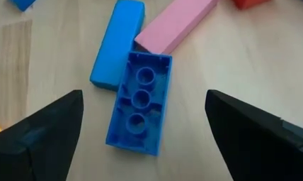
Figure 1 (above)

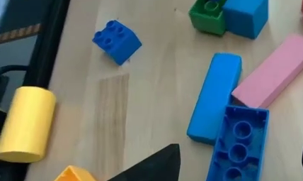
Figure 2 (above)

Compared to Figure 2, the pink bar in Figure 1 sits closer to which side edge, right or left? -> left
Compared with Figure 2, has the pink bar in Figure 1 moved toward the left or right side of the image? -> left
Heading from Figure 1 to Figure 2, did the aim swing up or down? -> up
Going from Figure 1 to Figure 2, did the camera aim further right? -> no
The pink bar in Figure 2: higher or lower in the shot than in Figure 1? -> lower
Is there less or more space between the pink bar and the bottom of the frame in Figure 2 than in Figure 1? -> less
